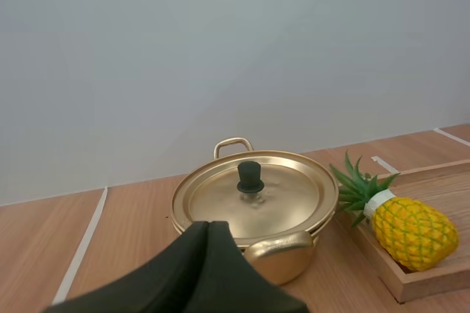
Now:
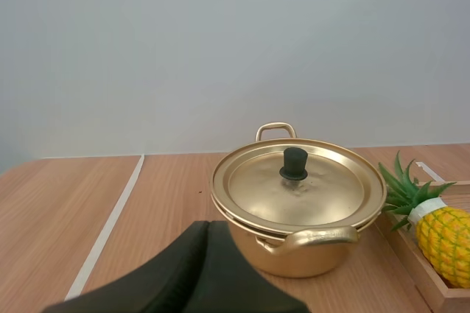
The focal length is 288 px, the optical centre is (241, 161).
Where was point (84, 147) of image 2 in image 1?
[42, 188]
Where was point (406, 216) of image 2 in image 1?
[362, 212]
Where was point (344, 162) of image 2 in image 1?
[298, 167]
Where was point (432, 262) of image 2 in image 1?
[389, 251]
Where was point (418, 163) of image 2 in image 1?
[373, 158]
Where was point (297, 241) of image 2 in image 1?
[255, 253]
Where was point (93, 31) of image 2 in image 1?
[35, 70]
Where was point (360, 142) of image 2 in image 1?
[318, 145]
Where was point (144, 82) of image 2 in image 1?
[96, 115]
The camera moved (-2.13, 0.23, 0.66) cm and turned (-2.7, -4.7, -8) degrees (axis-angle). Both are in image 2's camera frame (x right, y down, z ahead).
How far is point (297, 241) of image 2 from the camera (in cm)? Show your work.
Same point in image 1: (255, 253)
Lens distortion: small
With the camera's turn undone = (255, 253) rotated by (2.7, 4.7, 8) degrees = (266, 241)
Shift in x = 266 − 297 = -31 px
Pixels from centre = 266 − 241 = 25 px
Depth = (focal length × move right − pixels from centre × move ahead) ÷ shift = (288 × (-2.13) − 25 × 0.66) ÷ (-31) = (-613.44 − 16.5) ÷ (-31) = -629.94 ÷ (-31) = 20.3 cm
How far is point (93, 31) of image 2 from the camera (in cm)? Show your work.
Same point in image 1: (35, 70)
Lens distortion: small
With the camera's turn undone = (35, 70) rotated by (2.7, 4.7, 8) degrees = (80, 35)
Shift in x = 80 − 93 = -13 px
Pixels from centre = 80 − 241 = -161 px
Depth = (focal length × move right − pixels from centre × move ahead) ÷ shift = (288 × (-2.13) − (-161) × 0.66) ÷ (-13) = (-613.44 − (-106.26)) ÷ (-13) = -507.18 ÷ (-13) = 39.0 cm
